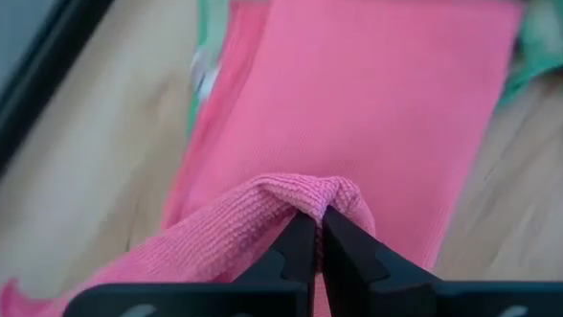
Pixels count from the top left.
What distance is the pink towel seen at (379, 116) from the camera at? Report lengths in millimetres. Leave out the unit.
155
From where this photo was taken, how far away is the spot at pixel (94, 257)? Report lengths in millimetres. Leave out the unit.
201
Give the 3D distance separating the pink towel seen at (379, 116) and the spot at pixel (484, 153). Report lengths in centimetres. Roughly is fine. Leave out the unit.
5
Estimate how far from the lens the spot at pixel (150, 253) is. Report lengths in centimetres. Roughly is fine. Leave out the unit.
13
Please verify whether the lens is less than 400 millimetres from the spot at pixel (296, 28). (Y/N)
Y
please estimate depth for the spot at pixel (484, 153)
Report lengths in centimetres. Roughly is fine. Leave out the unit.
15
